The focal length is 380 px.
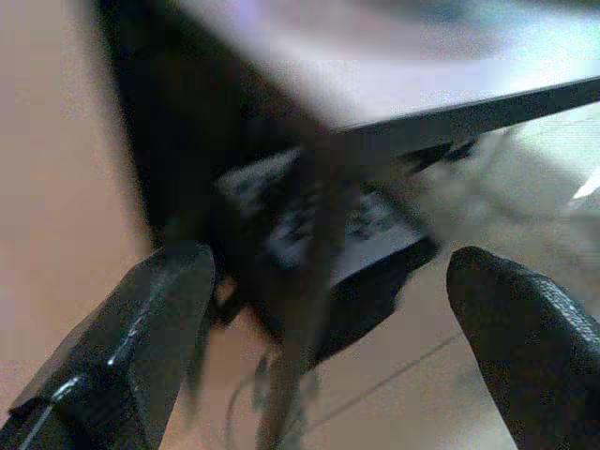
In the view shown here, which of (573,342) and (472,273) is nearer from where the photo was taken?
(573,342)

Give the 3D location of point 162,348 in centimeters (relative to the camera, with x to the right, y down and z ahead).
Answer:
(-2.6, 2.2, 7.0)

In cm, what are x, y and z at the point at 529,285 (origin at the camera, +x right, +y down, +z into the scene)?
(4.4, 1.2, 7.4)

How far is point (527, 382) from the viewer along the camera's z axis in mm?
71

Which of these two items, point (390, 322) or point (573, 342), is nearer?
point (573, 342)

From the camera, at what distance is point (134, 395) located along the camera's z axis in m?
0.061

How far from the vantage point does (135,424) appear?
0.207ft

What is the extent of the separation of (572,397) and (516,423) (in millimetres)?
16

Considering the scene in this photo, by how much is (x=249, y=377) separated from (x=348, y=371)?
0.215m

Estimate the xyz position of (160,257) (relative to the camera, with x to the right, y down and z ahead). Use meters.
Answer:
(-0.031, 0.007, 0.082)

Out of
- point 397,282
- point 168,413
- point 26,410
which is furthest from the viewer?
point 397,282

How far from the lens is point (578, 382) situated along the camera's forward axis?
0.060m

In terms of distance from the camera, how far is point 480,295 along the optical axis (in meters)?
0.087

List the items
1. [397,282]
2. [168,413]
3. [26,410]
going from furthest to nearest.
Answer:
[397,282]
[168,413]
[26,410]

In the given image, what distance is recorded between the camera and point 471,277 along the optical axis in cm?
9.1

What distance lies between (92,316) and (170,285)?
0.014 m

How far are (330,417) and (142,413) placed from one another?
2.609ft

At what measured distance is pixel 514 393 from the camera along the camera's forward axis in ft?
0.245

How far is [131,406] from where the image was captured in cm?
6.1

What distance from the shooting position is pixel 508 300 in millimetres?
77

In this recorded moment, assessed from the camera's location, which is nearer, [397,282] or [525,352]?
[525,352]
